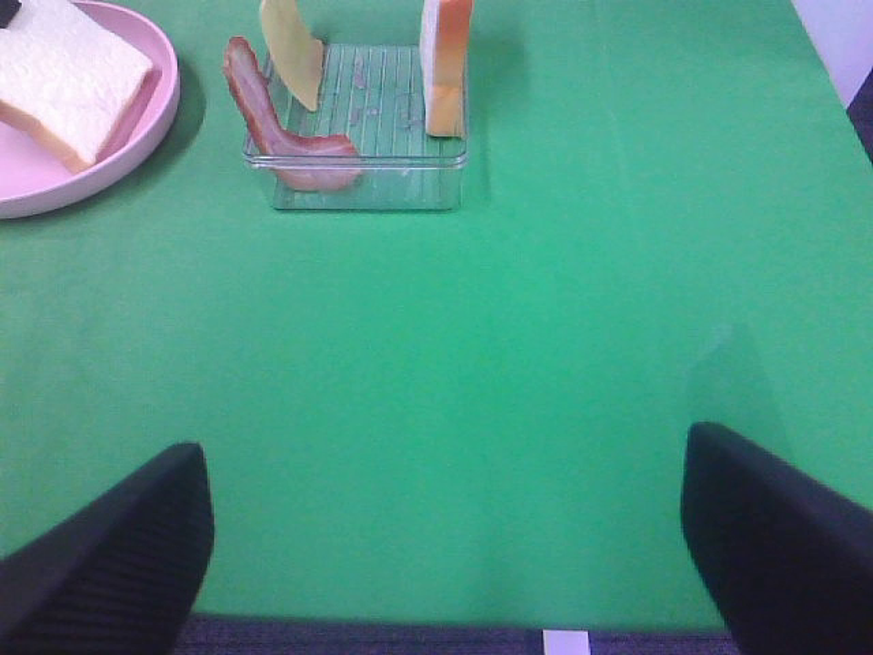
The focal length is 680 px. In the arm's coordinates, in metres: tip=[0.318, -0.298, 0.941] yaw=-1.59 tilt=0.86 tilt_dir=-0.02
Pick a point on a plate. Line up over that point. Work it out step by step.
Plate: at (37, 184)
Going straight down, the gripper lands at: (425, 599)
Offset right in the picture ≈ -0.248 m
Offset up in the picture ≈ 0.251 m
Picture right, in the arm's axes = (cos(yaw), sin(yaw)) = (cos(-1.59), sin(-1.59)) = (-0.019, -1.000)
Picture up, in the arm's axes = (-sin(yaw), cos(yaw)) = (1.000, -0.019)
Move = offset right · picture right + offset up · picture up = -0.248 · (-0.019, -1.000) + 0.251 · (1.000, -0.019) = (0.256, 0.243) m
Goal = tip + move = (0.318, -0.298) + (0.256, 0.243) = (0.574, -0.055) m
Length of the move = √(0.256² + 0.243²) = 0.353 m
Lined up before moving (within 0.02 m)? 0.353 ≥ 0.02, so no
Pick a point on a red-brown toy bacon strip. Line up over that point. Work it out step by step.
Red-brown toy bacon strip: at (247, 82)
Going straight down, the gripper lands at: (425, 599)
Offset right in the picture ≈ -0.103 m
Offset up in the picture ≈ 0.276 m
Picture right, in the arm's axes = (cos(yaw), sin(yaw)) = (cos(-1.59), sin(-1.59)) = (-0.019, -1.000)
Picture up, in the arm's axes = (-sin(yaw), cos(yaw)) = (1.000, -0.019)
Move = offset right · picture right + offset up · picture up = -0.103 · (-0.019, -1.000) + 0.276 · (1.000, -0.019) = (0.278, 0.098) m
Goal = tip + move = (0.318, -0.298) + (0.278, 0.098) = (0.596, -0.200) m
Length of the move = √(0.278² + 0.098²) = 0.295 m
Lined up before moving (within 0.02 m)? 0.295 ≥ 0.02, so no
